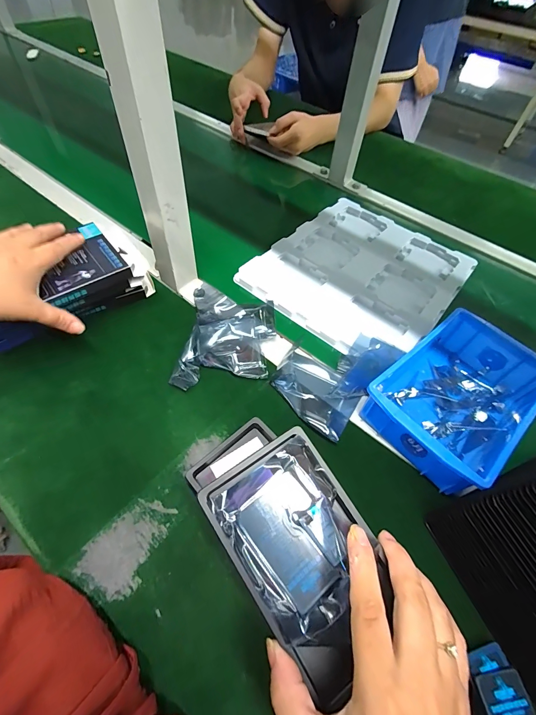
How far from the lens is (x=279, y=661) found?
191 mm

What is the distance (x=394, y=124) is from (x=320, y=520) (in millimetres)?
1348

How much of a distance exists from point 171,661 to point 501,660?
0.253m

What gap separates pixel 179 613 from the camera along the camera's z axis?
0.853ft

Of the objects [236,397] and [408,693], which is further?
[236,397]

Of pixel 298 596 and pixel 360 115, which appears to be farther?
pixel 360 115

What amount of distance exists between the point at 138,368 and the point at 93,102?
1.269 meters

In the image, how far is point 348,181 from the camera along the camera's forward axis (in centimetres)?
69.2

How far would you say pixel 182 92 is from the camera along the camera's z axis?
0.989 m

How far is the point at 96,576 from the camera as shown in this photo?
0.893 feet

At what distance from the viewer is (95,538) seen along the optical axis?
0.288m

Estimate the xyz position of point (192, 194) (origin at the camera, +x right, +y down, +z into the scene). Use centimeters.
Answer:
(-19.2, -41.3, 81.6)

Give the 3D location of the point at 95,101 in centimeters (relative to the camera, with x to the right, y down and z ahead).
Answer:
(-60.9, -90.5, 113.7)

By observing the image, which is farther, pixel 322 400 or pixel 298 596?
pixel 322 400

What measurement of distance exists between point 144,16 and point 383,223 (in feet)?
1.559

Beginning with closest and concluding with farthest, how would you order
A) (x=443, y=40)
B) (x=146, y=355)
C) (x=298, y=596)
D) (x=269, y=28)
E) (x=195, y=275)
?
(x=298, y=596), (x=146, y=355), (x=195, y=275), (x=269, y=28), (x=443, y=40)

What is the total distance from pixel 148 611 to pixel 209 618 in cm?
5.0

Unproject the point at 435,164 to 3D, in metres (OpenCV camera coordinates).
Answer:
(0.421, -0.486, 0.810)

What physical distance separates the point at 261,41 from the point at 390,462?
1122mm

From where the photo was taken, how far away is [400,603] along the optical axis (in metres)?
0.189

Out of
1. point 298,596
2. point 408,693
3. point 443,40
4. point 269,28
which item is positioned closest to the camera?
point 408,693

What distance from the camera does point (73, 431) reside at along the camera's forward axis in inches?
13.41

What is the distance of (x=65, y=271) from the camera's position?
0.363 meters
